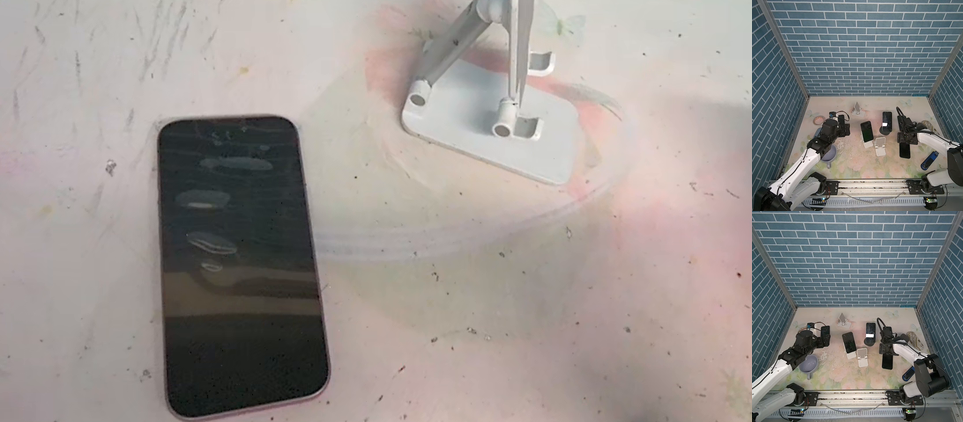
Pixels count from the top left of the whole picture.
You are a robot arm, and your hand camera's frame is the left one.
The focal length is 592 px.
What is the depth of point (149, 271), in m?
0.288
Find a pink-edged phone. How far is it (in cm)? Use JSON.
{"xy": [239, 268], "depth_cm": 29.1}
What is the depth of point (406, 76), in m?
0.386
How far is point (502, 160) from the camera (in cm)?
36.6
